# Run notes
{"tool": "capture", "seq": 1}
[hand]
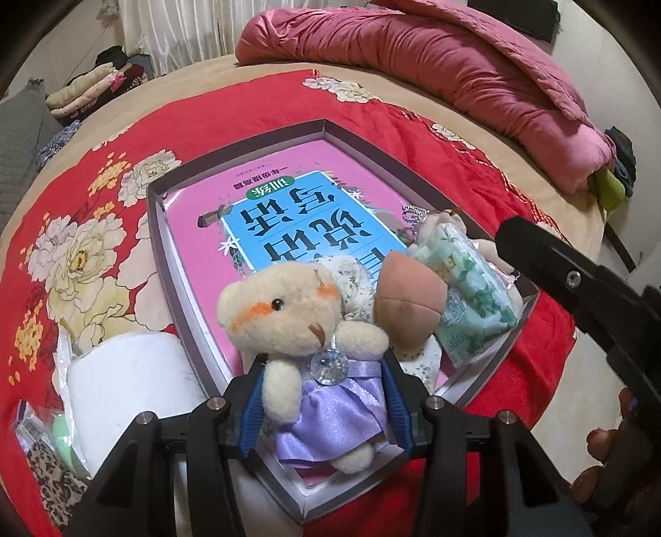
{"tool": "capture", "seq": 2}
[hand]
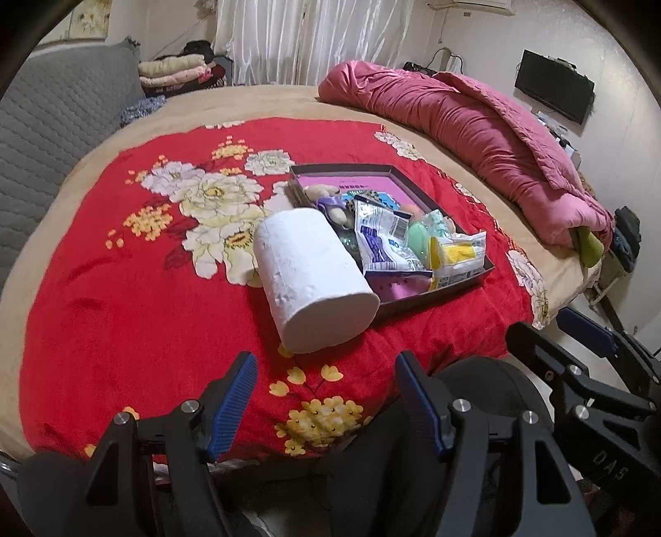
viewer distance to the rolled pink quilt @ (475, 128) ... 598mm.
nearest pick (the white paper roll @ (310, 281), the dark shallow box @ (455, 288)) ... The white paper roll.
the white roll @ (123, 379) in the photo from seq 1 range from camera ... 77mm.
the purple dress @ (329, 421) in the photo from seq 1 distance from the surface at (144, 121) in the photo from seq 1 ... 622mm.
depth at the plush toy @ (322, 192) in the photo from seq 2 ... 308mm.
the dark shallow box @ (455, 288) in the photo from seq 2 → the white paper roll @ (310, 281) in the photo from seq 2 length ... 200mm.
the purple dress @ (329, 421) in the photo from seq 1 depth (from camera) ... 84mm.
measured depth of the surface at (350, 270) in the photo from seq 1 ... 150mm.
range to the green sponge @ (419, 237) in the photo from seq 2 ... 282mm.
